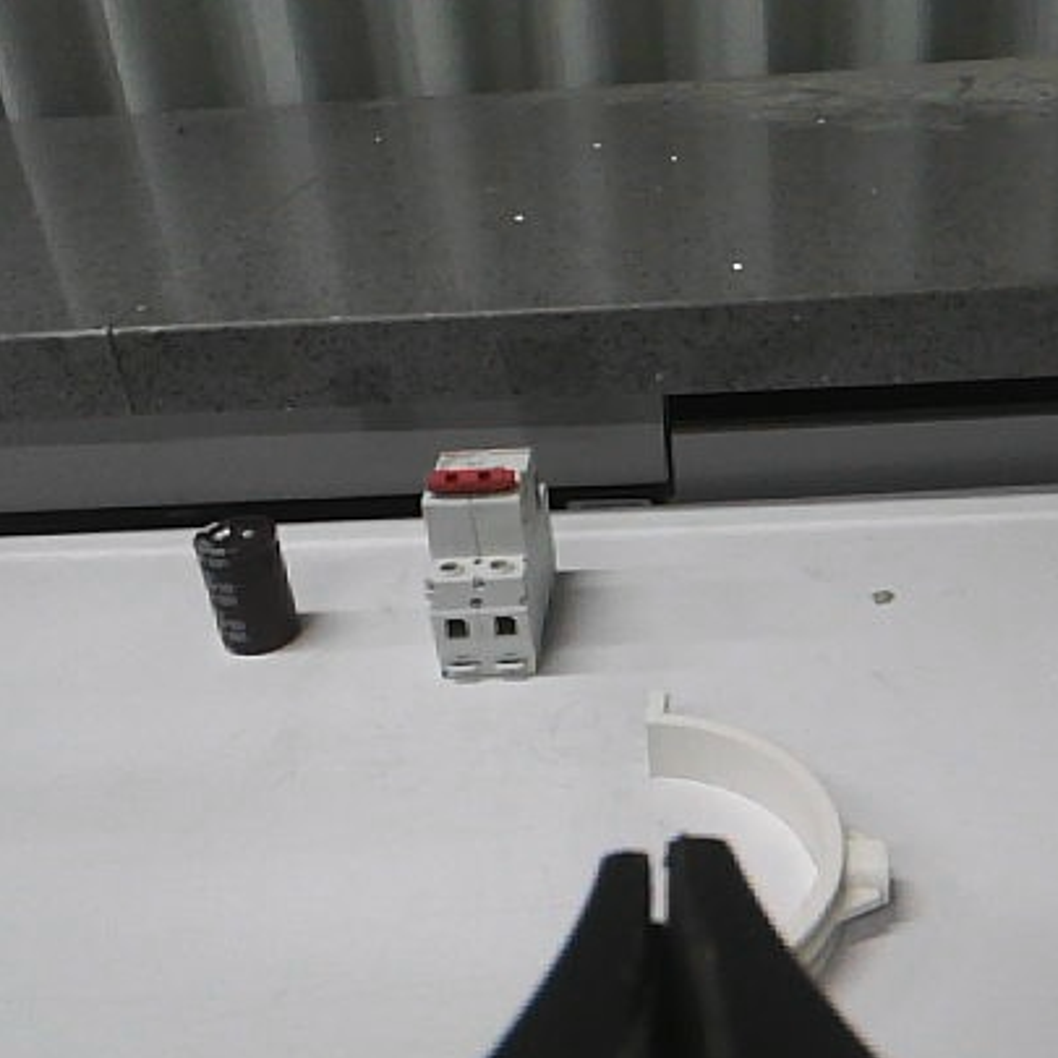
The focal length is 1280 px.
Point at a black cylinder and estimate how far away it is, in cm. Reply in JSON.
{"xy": [241, 565], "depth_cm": 47.0}
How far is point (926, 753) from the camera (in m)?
0.413
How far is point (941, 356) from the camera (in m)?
0.528
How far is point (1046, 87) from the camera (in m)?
0.876
